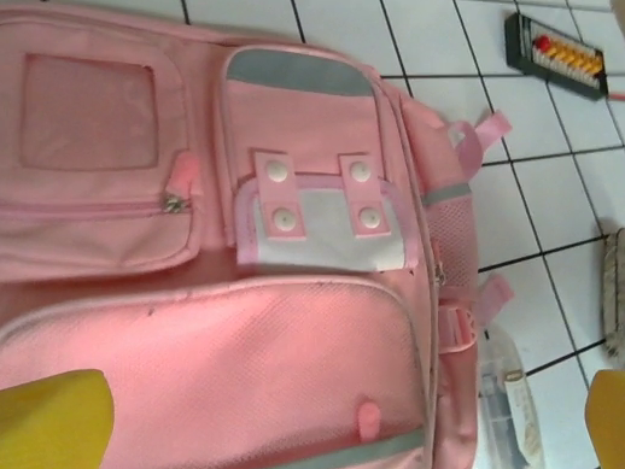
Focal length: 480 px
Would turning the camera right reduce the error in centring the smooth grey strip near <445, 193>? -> Yes
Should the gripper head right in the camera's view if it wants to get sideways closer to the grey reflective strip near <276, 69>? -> No
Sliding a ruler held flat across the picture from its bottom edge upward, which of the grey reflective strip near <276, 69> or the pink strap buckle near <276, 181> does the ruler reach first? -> The pink strap buckle
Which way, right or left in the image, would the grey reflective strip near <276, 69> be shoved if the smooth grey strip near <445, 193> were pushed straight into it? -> Left
